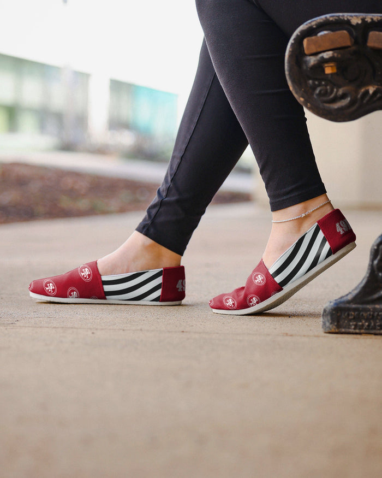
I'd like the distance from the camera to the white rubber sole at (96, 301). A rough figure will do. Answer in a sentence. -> Relative to the camera, the white rubber sole at (96, 301) sits at a depth of 5 feet.
